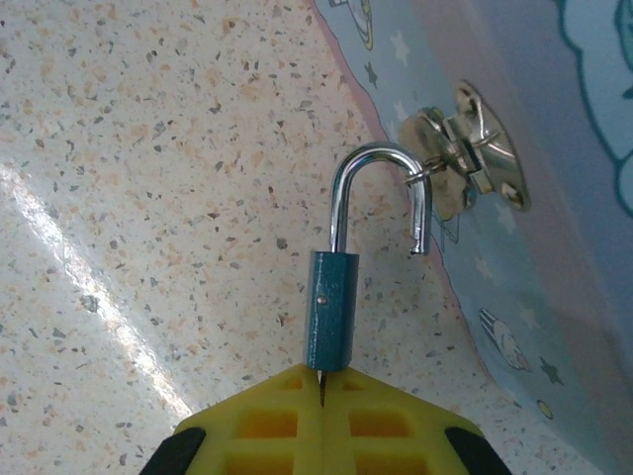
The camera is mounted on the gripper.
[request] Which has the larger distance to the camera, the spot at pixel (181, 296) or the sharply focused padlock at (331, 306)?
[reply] The spot at pixel (181, 296).
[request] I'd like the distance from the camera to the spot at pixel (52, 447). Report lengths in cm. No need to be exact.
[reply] Around 12 cm.
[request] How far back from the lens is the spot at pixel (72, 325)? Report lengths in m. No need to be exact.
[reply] Around 0.12 m.
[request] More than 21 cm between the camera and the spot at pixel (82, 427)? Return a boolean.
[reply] False
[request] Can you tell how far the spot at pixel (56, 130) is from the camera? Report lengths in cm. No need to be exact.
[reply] Around 12 cm.
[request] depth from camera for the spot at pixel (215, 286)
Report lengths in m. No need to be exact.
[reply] Around 0.12 m.
